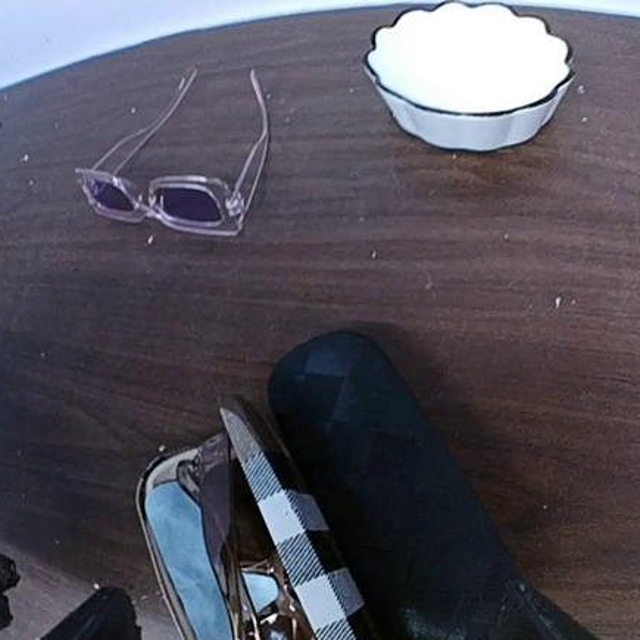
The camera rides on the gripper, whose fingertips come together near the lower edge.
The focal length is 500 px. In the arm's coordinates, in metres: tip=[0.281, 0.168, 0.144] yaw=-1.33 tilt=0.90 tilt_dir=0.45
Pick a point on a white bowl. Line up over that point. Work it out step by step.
White bowl: at (467, 77)
Spot straight below the gripper: (380, 597)
Error right in the picture: about 0.091 m
Error up in the picture: about 0.326 m
Picture right, in the arm's axes = (cos(yaw), sin(yaw)) = (cos(-1.33), sin(-1.33)) = (0.238, -0.971)
Picture up, in the arm's axes = (-sin(yaw), cos(yaw)) = (0.971, 0.238)
Move = error right * picture right + error up * picture up = 0.091 * (0.238, -0.971) + 0.326 * (0.971, 0.238) = (0.338, -0.011) m
Goal = tip + move = (0.281, 0.168) + (0.338, -0.011) = (0.619, 0.157) m
Length of the move = sqrt(0.338^2 + (-0.011)^2) = 0.338 m
Lined up to begin with (within 0.02 m)? 0.338 >= 0.02, so no
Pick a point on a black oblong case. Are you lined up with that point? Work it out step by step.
Black oblong case: at (431, 565)
Spot straight below the gripper: (380, 597)
Error right in the picture: about 0.021 m
Error up in the picture: about 0.011 m
Picture right, in the arm's axes = (cos(yaw), sin(yaw)) = (cos(-1.33), sin(-1.33)) = (0.238, -0.971)
Picture up, in the arm's axes = (-sin(yaw), cos(yaw)) = (0.971, 0.238)
Move = error right * picture right + error up * picture up = 0.021 * (0.238, -0.971) + 0.011 * (0.971, 0.238) = (0.016, -0.018) m
Goal = tip + move = (0.281, 0.168) + (0.016, -0.018) = (0.297, 0.150) m
Length of the move = sqrt(0.016^2 + (-0.018)^2) = 0.024 m
Lined up (within 0.02 m)? 0.024 >= 0.02, so no
